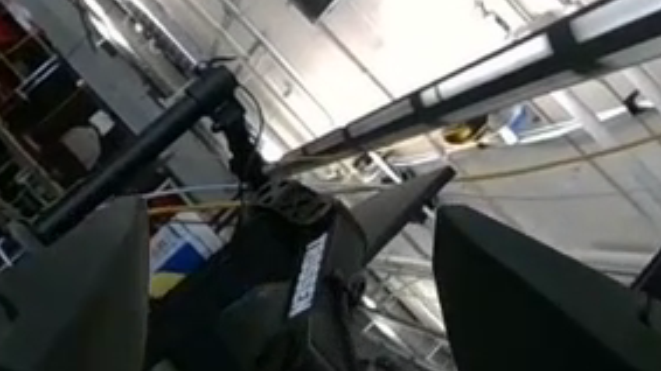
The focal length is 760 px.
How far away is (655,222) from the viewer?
154.75 inches

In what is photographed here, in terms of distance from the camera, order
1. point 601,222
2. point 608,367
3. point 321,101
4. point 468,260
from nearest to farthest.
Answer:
point 608,367
point 468,260
point 601,222
point 321,101

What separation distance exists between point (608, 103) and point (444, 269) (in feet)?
12.045

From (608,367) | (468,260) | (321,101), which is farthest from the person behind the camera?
(321,101)

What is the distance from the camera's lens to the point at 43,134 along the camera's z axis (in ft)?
15.835

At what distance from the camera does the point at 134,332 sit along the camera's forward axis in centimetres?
9.1

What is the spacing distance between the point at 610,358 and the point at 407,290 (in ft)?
17.240

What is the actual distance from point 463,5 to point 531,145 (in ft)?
3.104

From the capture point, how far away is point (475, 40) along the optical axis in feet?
12.346

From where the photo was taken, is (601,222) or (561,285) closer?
(561,285)

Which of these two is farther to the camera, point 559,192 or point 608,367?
point 559,192

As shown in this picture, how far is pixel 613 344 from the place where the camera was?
72mm

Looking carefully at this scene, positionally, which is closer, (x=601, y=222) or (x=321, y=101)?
(x=601, y=222)

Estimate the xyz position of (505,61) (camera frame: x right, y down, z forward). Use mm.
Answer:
(597, -433, 2684)

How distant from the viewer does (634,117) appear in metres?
3.472

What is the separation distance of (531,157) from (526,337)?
430.7 cm

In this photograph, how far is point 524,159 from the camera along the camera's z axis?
434.2 centimetres

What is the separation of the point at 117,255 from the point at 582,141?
398.5 centimetres

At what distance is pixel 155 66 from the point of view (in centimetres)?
552.3

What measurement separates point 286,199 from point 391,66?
3948 mm

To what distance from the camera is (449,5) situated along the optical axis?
3.727 metres

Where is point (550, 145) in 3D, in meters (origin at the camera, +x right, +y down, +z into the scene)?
(1.117, -0.216, 4.081)

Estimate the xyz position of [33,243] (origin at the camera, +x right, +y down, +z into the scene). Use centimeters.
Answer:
(-43.2, 8.6, 107.0)
